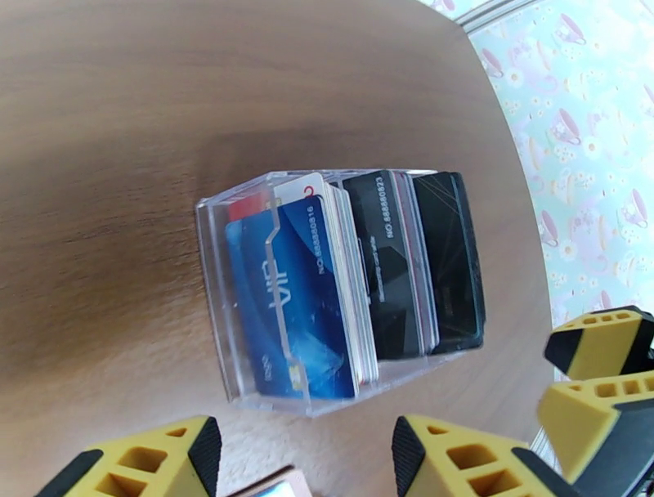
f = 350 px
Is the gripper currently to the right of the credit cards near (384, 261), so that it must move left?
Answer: nope
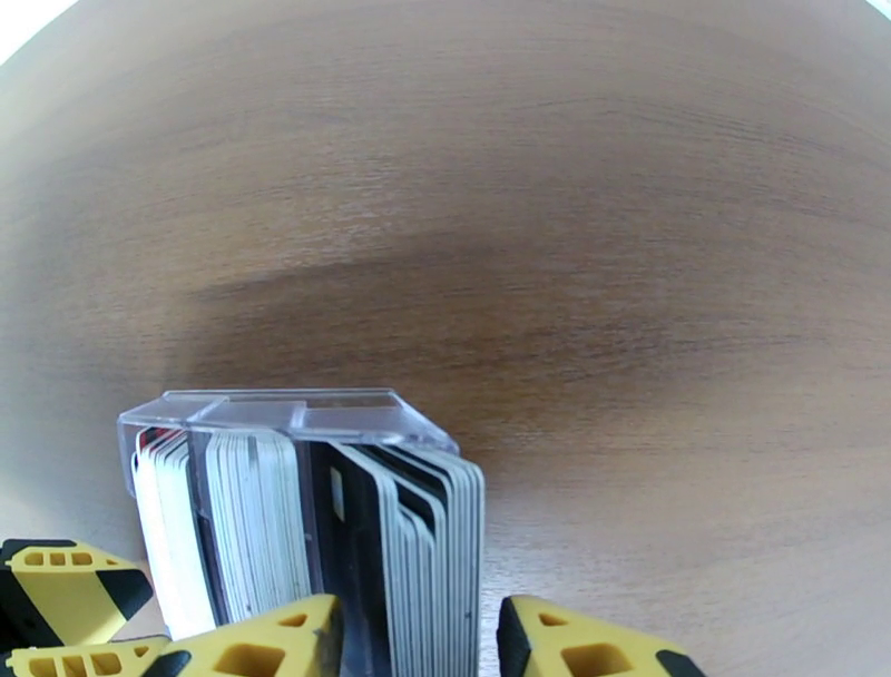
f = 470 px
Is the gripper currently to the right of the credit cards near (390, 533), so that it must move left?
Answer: yep
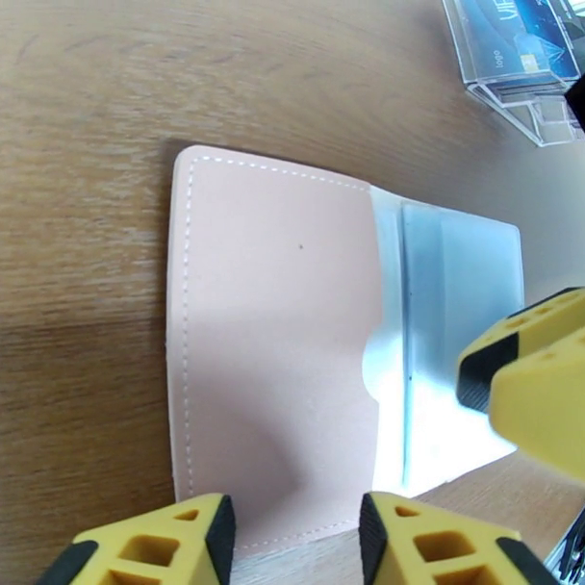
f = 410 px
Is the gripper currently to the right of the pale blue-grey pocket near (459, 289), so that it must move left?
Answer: nope
